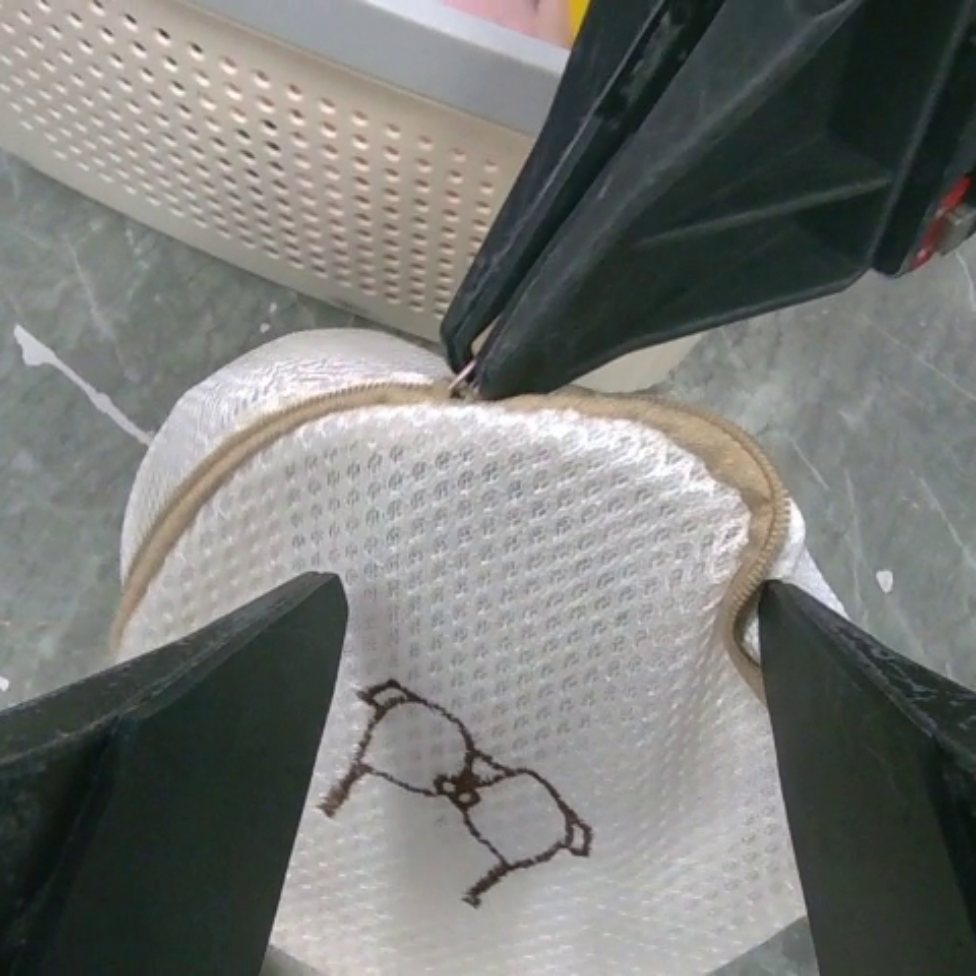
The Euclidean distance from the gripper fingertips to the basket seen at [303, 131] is 202 millimeters.
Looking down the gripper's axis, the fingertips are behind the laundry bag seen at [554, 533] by 8 millimeters.
